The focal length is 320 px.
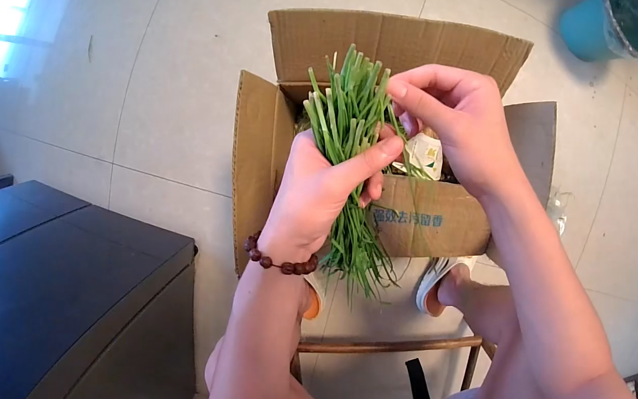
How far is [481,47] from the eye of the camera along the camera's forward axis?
358 millimetres

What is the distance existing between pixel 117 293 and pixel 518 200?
3.393 ft

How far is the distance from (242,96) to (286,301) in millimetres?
237

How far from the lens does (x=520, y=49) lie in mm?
344

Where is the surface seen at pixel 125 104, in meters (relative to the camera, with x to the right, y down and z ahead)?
(-0.610, -0.294, 0.805)

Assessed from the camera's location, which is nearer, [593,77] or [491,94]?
[491,94]

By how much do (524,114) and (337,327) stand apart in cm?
76.6

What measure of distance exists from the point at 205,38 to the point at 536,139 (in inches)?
32.62

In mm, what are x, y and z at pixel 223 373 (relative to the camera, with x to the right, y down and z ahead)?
(-99, 161, 259)

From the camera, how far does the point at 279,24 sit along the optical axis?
1.220 ft

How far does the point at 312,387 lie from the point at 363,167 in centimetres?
94.6

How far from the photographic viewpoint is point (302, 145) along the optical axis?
0.253 meters

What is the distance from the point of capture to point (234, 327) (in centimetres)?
26.0

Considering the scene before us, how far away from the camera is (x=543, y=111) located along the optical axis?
341 millimetres

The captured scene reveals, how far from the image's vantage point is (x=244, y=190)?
39.5cm

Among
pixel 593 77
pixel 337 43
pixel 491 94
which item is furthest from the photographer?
pixel 593 77

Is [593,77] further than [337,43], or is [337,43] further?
[593,77]

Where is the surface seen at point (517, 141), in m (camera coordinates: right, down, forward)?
(0.299, -0.097, 0.408)

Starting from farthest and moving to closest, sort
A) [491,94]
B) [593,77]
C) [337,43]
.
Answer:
[593,77] → [337,43] → [491,94]

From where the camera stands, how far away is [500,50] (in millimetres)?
355

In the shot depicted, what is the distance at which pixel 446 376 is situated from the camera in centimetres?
91.2

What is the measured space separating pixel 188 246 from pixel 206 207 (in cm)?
11.9
